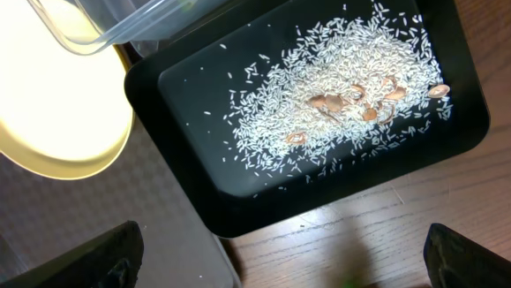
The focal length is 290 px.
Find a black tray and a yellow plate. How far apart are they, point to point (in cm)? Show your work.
Black tray: at (171, 100), depth ~ 28.9 cm
Yellow plate: at (65, 109), depth ~ 30.3 cm
Difference in the image plane ~ 11.9 cm
Depth difference = 30.3 - 28.9 = 1.4 cm
Distance = sqrt(difference in the image plane**2 + depth difference**2) = sqrt(11.9**2 + 1.4**2) = 12.0 cm
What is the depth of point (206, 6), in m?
0.251
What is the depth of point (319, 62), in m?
0.262
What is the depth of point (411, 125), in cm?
27.1
